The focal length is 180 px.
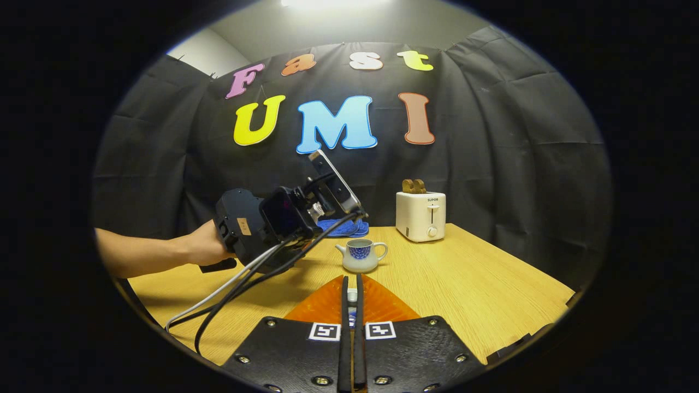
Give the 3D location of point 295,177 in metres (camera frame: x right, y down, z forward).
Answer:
(-0.231, -0.112, 0.705)

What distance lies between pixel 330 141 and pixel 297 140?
14.9 centimetres

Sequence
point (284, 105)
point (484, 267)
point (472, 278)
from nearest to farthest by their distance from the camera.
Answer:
point (472, 278) < point (484, 267) < point (284, 105)

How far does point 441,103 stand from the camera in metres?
0.629

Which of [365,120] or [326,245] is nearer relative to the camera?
[326,245]

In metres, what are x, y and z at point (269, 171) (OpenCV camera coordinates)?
(-0.360, -0.148, 0.707)

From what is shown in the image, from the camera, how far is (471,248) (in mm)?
373

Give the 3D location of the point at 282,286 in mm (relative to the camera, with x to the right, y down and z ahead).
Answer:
(-125, 180, 268)

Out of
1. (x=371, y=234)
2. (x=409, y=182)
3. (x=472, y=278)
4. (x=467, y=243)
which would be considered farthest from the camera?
(x=371, y=234)

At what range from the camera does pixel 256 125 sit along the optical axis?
681 millimetres

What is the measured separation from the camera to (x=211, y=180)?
2.289ft

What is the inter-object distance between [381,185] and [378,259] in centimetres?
40.7

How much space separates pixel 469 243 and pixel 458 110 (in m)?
0.686

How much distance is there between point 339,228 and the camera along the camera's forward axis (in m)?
0.621

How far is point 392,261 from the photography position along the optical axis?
0.370 m

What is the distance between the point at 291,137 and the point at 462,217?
0.839 metres

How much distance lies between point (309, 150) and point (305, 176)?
126 mm

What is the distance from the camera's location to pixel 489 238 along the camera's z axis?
1.800 ft

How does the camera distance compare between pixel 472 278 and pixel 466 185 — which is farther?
pixel 466 185

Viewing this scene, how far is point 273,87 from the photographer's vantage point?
690 millimetres

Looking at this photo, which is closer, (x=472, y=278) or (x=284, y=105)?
(x=472, y=278)

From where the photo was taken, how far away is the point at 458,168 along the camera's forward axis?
0.639 metres

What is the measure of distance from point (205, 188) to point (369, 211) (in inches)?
33.93
